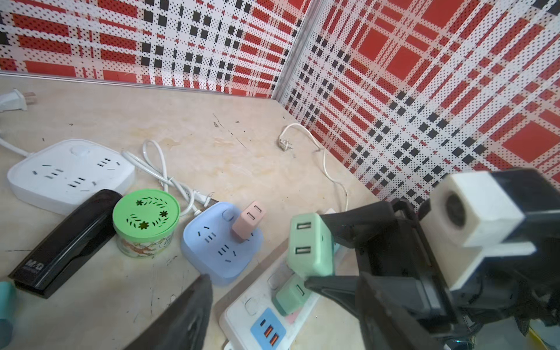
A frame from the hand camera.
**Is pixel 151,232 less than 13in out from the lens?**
yes

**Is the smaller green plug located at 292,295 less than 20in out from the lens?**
yes

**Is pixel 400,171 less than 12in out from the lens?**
no

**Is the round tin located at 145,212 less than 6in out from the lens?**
no

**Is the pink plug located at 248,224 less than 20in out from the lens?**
yes

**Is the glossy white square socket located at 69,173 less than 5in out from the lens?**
no

